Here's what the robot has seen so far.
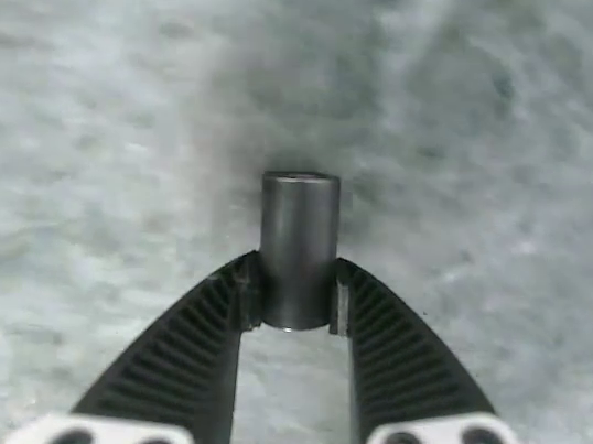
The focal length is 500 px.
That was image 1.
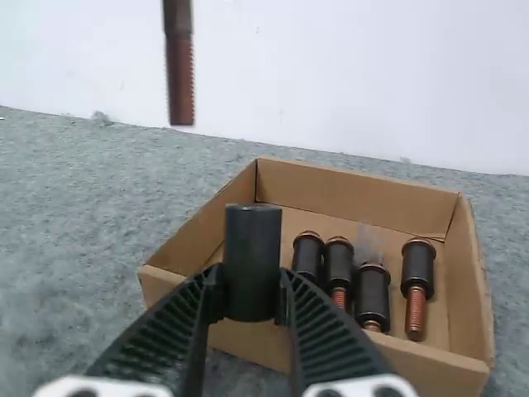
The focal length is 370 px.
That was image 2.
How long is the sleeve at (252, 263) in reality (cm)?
3.7 centimetres
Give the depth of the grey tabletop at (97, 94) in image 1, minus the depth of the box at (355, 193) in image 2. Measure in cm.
-15.8 centimetres
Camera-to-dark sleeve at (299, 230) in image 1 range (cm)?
11.4 centimetres
